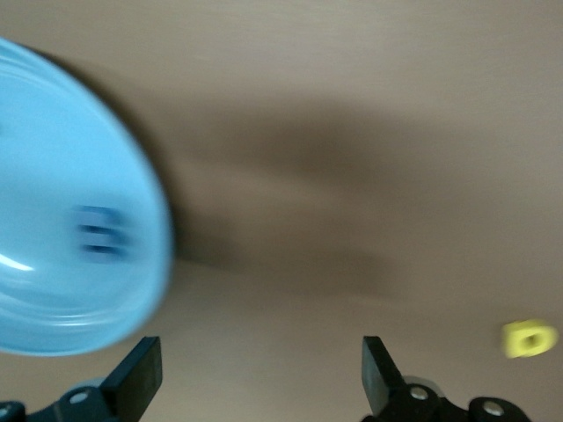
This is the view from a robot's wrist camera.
Q1. is the gripper right of the blue plate at (53, 132)
(yes/no)
A1. yes

Q2. In the image, to point at the blue plate at (53, 132), up or down for the end effector?
A2. up

